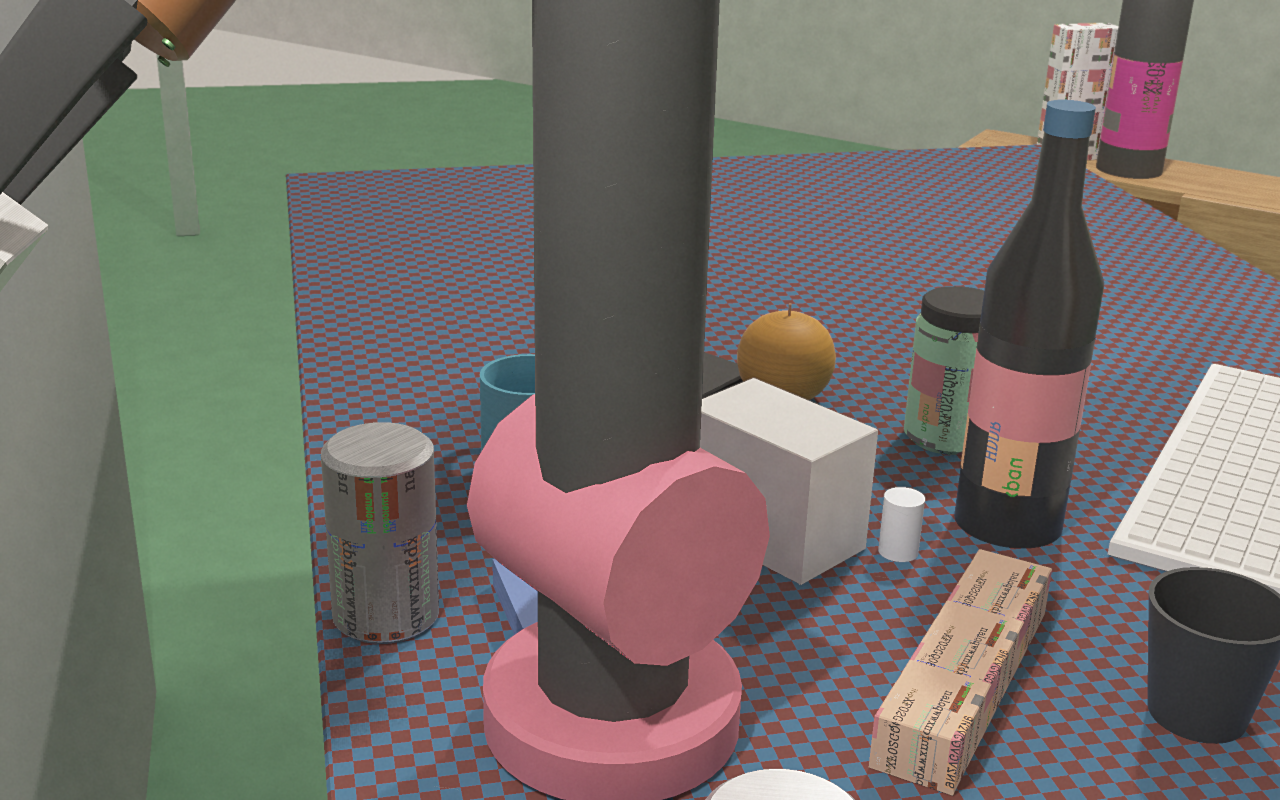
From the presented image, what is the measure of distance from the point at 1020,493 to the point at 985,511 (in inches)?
1.15

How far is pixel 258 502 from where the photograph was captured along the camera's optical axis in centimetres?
253.8

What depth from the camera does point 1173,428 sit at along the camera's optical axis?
3.997 feet

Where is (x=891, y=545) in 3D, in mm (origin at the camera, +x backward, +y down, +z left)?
(-1014, 98, -170)

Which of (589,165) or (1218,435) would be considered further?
(1218,435)

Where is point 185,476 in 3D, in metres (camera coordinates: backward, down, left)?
(-2.614, 0.133, 0.793)

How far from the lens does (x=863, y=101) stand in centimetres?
465.0

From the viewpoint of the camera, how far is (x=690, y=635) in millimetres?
768

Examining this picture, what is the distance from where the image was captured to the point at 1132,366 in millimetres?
1331

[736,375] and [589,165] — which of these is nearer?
[589,165]

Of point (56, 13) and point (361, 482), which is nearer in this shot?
point (56, 13)

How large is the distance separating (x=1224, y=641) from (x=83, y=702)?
3.506 feet

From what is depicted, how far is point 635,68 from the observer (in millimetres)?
646

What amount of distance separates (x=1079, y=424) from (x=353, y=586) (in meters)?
0.494

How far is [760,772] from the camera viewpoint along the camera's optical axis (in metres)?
0.760

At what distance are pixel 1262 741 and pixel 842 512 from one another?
0.943 ft

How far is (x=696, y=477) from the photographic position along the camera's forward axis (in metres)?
0.728
